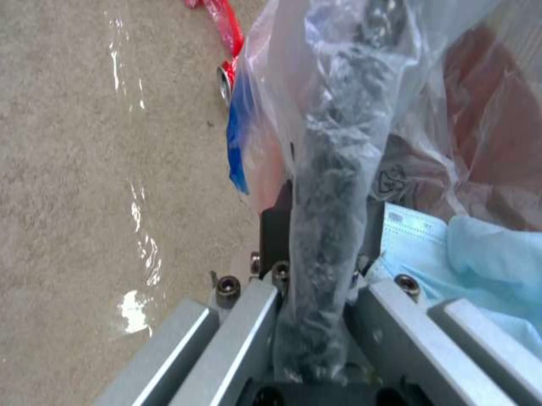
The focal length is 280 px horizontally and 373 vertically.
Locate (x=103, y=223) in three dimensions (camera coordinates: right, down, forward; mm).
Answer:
(-245, 25, 401)

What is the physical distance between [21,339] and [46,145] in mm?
202

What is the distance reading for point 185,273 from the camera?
0.414 meters

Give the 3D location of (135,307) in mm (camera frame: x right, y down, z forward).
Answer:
(-193, 114, 391)

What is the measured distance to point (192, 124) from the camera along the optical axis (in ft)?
1.504

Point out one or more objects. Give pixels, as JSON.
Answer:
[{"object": "pale blue mask", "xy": [480, 253]}]

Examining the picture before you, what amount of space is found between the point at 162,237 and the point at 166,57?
0.232m

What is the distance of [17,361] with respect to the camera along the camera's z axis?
1.139 ft

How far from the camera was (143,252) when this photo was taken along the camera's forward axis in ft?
1.333

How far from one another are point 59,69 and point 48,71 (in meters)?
0.015

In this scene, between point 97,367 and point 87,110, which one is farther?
point 87,110

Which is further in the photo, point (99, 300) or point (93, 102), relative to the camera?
point (93, 102)

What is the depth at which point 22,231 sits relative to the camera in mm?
375

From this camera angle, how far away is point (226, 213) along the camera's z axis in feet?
1.459

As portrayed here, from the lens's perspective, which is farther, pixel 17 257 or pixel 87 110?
pixel 87 110

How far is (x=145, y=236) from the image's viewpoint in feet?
1.349

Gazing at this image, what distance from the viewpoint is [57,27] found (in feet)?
1.429

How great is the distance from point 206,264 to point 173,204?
87 mm
